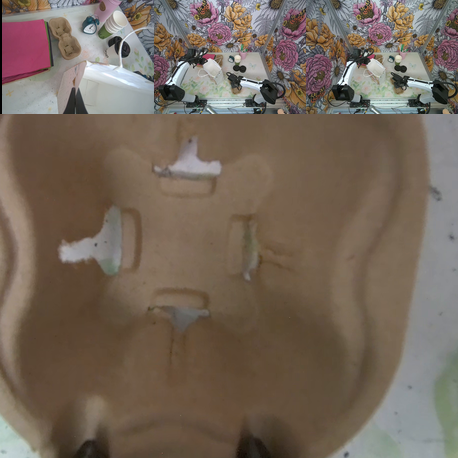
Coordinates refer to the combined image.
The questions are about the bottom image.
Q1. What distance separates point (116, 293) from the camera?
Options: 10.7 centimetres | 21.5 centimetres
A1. 10.7 centimetres

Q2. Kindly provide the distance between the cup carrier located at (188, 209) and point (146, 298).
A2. 3.1 centimetres

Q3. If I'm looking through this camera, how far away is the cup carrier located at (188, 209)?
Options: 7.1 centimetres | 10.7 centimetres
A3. 10.7 centimetres

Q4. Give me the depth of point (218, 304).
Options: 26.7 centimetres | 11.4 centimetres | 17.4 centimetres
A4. 11.4 centimetres

